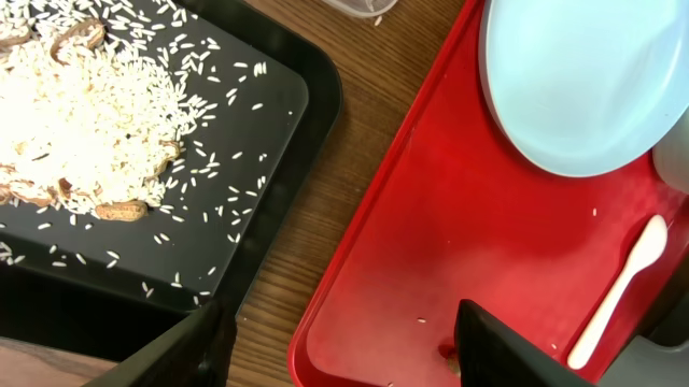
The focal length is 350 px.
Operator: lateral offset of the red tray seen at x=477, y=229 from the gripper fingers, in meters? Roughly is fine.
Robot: right: 0.10 meters
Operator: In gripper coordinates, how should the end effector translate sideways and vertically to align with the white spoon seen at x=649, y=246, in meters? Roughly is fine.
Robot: right: 0.27 meters / down: 0.10 meters
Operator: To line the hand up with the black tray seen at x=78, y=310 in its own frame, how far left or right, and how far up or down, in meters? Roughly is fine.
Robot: left: 0.15 meters / down: 0.07 meters
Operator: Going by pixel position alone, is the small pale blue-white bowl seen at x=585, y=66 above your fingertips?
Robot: yes
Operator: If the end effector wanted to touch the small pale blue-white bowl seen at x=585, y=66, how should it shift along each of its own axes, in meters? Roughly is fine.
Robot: right: 0.17 meters / up: 0.05 meters / forward: 0.19 meters
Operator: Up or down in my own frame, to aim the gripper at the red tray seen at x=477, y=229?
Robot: down
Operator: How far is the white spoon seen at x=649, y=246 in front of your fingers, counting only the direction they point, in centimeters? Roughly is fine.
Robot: 18 centimeters
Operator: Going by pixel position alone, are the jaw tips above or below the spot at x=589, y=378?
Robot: above
